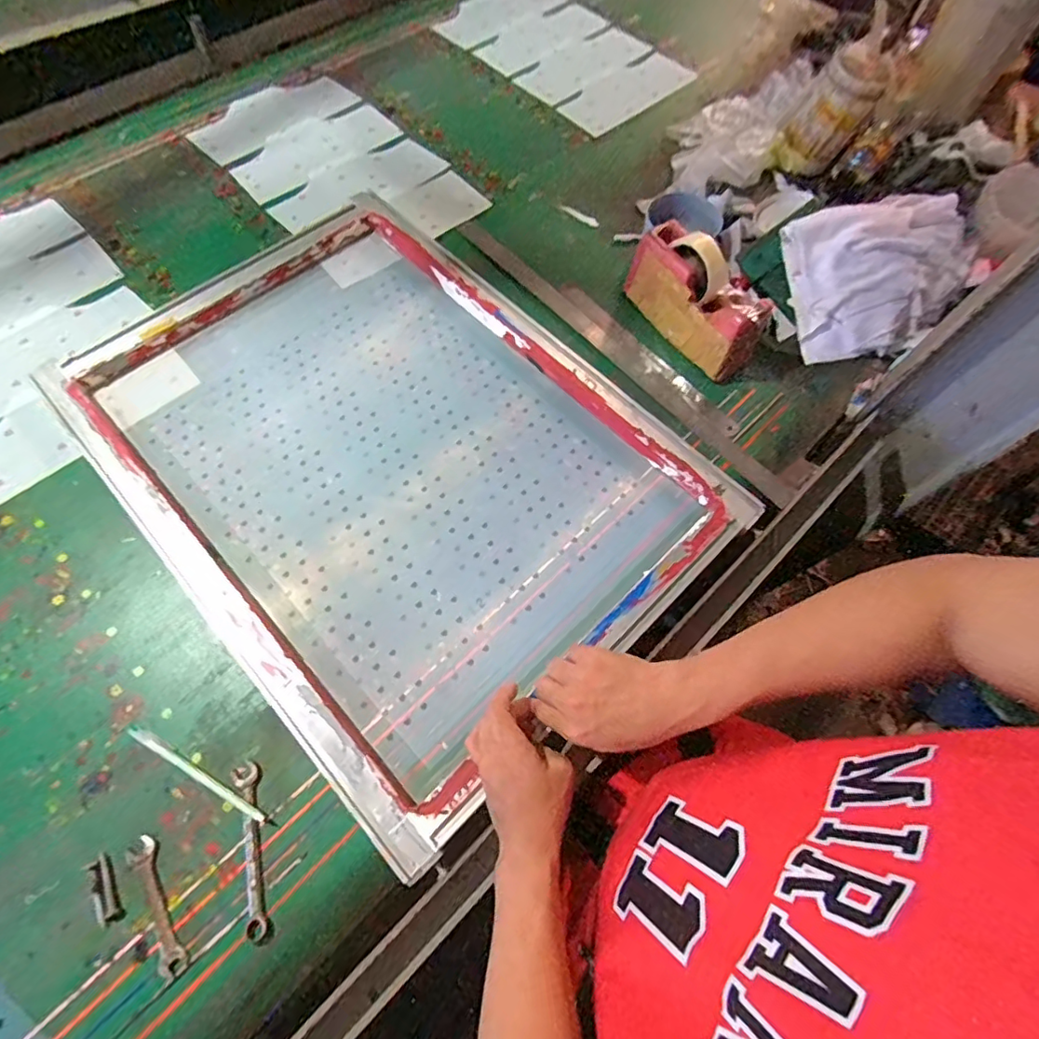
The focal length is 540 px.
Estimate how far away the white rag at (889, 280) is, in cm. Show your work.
Edges: (787, 284), (976, 249)
Real span across the line of sight ≈ 27.4 cm
Span in the image = √((976 − 787)² + (284 − 249)²) = 192 px
Depth = focal length × real span ÷ span in the image = 540 × 27.4 ÷ 192 = 77.1 cm
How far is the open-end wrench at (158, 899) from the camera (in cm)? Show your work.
Edges: (139, 837), (177, 977)
Real span across the line of sight ≈ 13.0 cm
Span in the image = √((177 − 139)² + (977 − 837)²) = 145 px
Depth = focal length × real span ÷ span in the image = 540 × 13.0 ÷ 145 = 48.4 cm
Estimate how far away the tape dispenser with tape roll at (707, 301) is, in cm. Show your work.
Edges: (642, 236), (750, 356)
Real span across the line of sight ≈ 21.7 cm
Span in the image = √((750 − 642)² + (356 − 236)²) = 161 px
Depth = focal length × real span ÷ span in the image = 540 × 21.7 ÷ 161 = 72.8 cm
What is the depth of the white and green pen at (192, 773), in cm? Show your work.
Edges: (130, 728), (268, 822)
Real span across the line of sight ≈ 16.2 cm
Span in the image = √((268 − 130)² + (822 − 728)²) = 167 px
Depth = focal length × real span ÷ span in the image = 540 × 16.2 ÷ 167 = 52.4 cm
